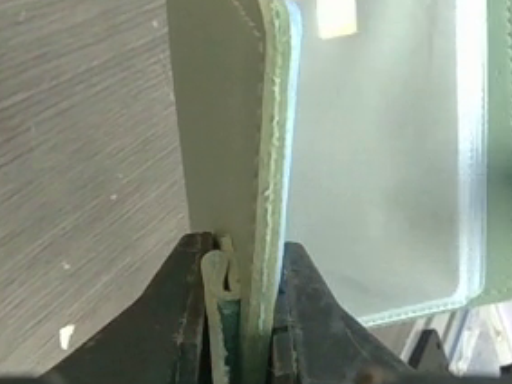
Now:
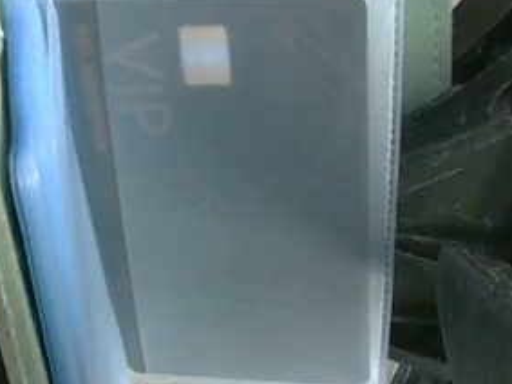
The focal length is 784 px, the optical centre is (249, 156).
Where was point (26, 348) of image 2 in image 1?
moved
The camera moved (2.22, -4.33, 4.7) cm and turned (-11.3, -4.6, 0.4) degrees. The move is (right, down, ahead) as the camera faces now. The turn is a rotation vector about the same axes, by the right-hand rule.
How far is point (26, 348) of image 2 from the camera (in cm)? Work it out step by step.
Match in image 1: it moved, so can't triangulate
Depth by eye: about 8.8 cm
